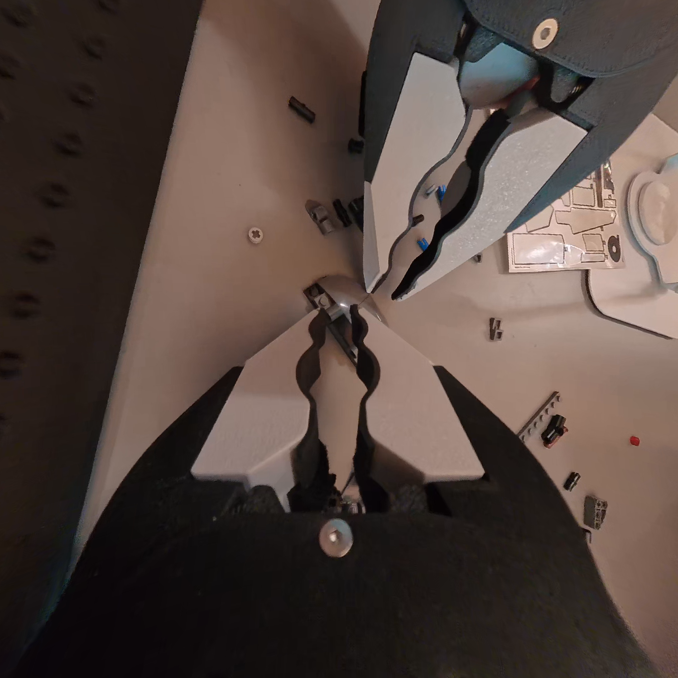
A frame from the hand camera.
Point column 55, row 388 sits 11 cm from the camera.
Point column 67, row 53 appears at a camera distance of 11 cm.
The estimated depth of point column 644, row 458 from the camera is 27 cm.
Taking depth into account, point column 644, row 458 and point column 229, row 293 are 39 cm apart.
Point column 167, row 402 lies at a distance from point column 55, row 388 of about 4 cm.
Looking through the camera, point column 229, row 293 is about 15 cm away.
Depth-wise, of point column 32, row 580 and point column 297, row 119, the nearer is point column 32, row 580.
